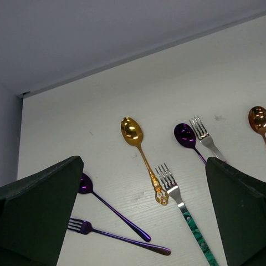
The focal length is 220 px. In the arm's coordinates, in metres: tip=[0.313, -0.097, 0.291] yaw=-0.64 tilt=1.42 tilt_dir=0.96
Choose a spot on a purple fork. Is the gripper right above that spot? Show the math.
Purple fork: pixel (116, 236)
Where the gripper would land: (179, 223)
Gap right in the image ≈ -0.117 m
Gap up in the image ≈ -0.019 m
Image right, in the arm's axes = (cos(yaw), sin(yaw)) = (cos(-0.64), sin(-0.64)) = (0.802, -0.597)
Image up, in the arm's axes = (-sin(yaw), cos(yaw)) = (0.597, 0.802)
Move = gap right × image right + gap up × image up = -0.117 × (0.802, -0.597) + (-0.019) × (0.597, 0.802) = (-0.105, 0.055) m
Target = tip + move = (0.313, -0.097) + (-0.105, 0.055) = (0.208, -0.042) m
Length of the move = √((-0.105)² + 0.055²) = 0.119 m
Lined up (within 0.02 m)? 0.119 ≥ 0.02, so no
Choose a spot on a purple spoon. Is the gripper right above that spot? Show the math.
Purple spoon: pixel (186, 135)
Where the gripper would land: (179, 223)
Gap right in the image ≈ 0.025 m
Gap up in the image ≈ 0.162 m
Image right, in the arm's axes = (cos(yaw), sin(yaw)) = (cos(-0.64), sin(-0.64)) = (0.802, -0.597)
Image up, in the arm's axes = (-sin(yaw), cos(yaw)) = (0.597, 0.802)
Move = gap right × image right + gap up × image up = 0.025 × (0.802, -0.597) + 0.162 × (0.597, 0.802) = (0.117, 0.115) m
Target = tip + move = (0.313, -0.097) + (0.117, 0.115) = (0.430, 0.018) m
Length of the move = √(0.117² + 0.115²) = 0.164 m
Lined up (within 0.02 m)? 0.164 ≥ 0.02, so no
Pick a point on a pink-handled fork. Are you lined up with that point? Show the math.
Pink-handled fork: pixel (200, 130)
Where the gripper would land: (179, 223)
Gap right in the image ≈ 0.056 m
Gap up in the image ≈ 0.183 m
Image right, in the arm's axes = (cos(yaw), sin(yaw)) = (cos(-0.64), sin(-0.64)) = (0.802, -0.597)
Image up, in the arm's axes = (-sin(yaw), cos(yaw)) = (0.597, 0.802)
Move = gap right × image right + gap up × image up = 0.056 × (0.802, -0.597) + 0.183 × (0.597, 0.802) = (0.154, 0.113) m
Target = tip + move = (0.313, -0.097) + (0.154, 0.113) = (0.467, 0.016) m
Length of the move = √(0.154² + 0.113²) = 0.191 m
Lined up (within 0.02 m)? 0.191 ≥ 0.02, so no
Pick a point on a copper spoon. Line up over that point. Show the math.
Copper spoon: pixel (259, 119)
Where the gripper would land: (179, 223)
Gap right in the image ≈ 0.167 m
Gap up in the image ≈ 0.181 m
Image right, in the arm's axes = (cos(yaw), sin(yaw)) = (cos(-0.64), sin(-0.64)) = (0.802, -0.597)
Image up, in the arm's axes = (-sin(yaw), cos(yaw)) = (0.597, 0.802)
Move = gap right × image right + gap up × image up = 0.167 × (0.802, -0.597) + 0.181 × (0.597, 0.802) = (0.242, 0.045) m
Target = tip + move = (0.313, -0.097) + (0.242, 0.045) = (0.555, -0.052) m
Length of the move = √(0.242² + 0.045²) = 0.246 m
Lined up to begin with (within 0.02 m)? 0.246 ≥ 0.02, so no
